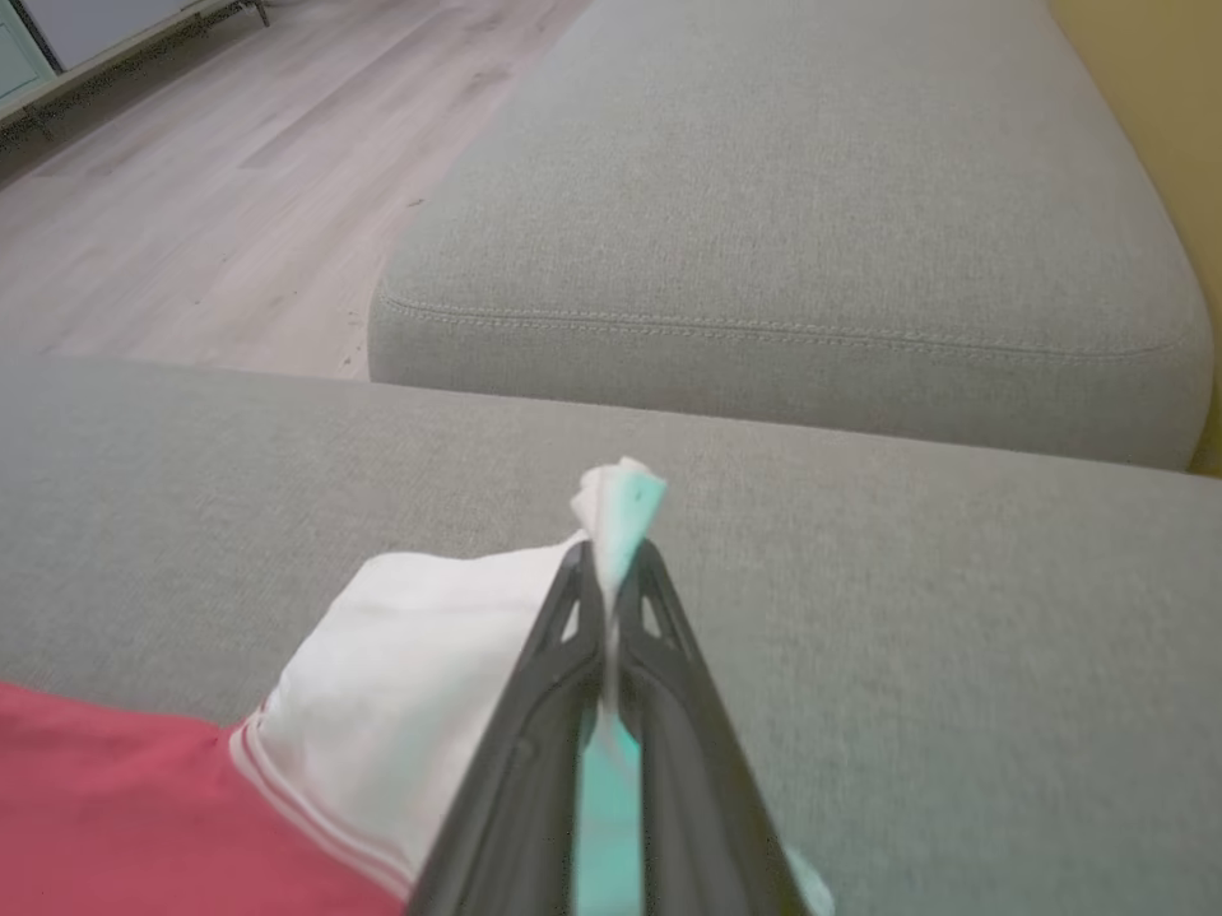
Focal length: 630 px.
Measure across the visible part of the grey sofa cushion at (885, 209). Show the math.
Actual size ≈ 47.9 cm
Edge pixels: (458, 163), (1176, 241)
Size in pixels = √((1176 − 458)² + (241 − 163)²) = 722 px
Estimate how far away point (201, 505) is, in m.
0.25
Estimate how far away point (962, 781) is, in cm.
15.9
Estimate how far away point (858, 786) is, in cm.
16.0
